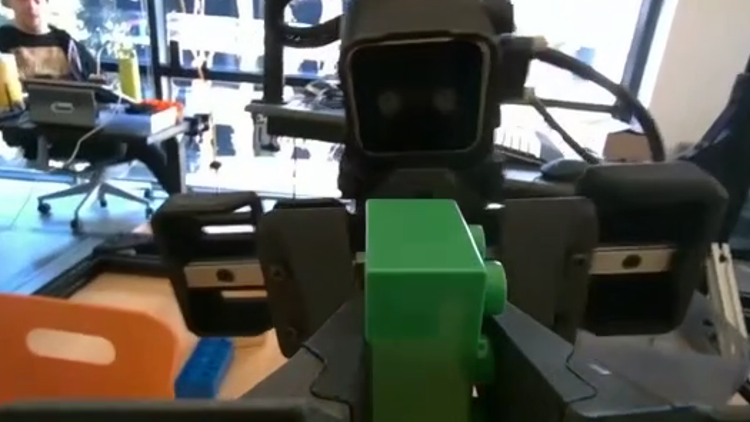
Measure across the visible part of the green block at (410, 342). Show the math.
Actual span ≈ 2.0 cm
Edges: (367, 342), (479, 342)
Span in pixels = 479 - 367 = 112 px
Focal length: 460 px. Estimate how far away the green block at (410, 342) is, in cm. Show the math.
Distance from the camera = focal length · actual span / span in pixels = 460 · 2.0 / 112 = 8.2 cm
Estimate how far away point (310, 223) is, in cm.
14.7
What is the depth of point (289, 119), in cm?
97.6
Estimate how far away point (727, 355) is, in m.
0.41
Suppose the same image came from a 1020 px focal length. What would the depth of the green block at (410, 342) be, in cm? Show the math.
Distance from the camera = focal length · actual span / span in pixels = 1020 · 2.0 / 112 = 18.2 cm
